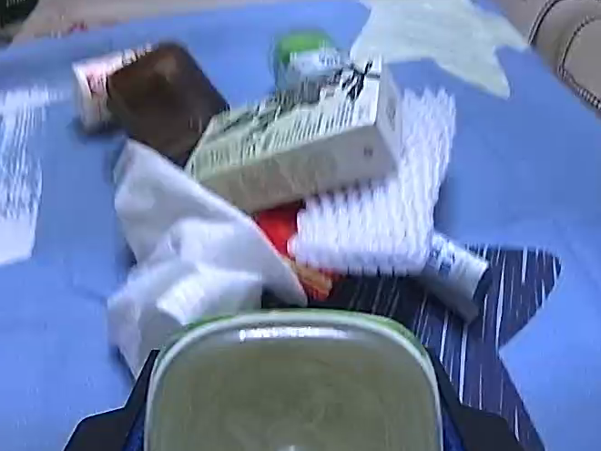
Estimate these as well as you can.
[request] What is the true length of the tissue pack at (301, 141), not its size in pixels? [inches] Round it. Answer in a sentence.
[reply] Taking its longest dimension, the tissue pack at (301, 141) measures about 4 inches.
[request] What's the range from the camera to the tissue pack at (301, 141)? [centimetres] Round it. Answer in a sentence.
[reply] The distance between the lens and the tissue pack at (301, 141) is 25 centimetres.
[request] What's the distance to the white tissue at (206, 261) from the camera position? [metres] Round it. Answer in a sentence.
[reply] Looking through the camera, the white tissue at (206, 261) is about 0.24 metres away.
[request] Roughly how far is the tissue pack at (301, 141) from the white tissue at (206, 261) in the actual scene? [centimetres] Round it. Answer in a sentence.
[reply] As the crow flies, the tissue pack at (301, 141) to the white tissue at (206, 261) is 7 centimetres.
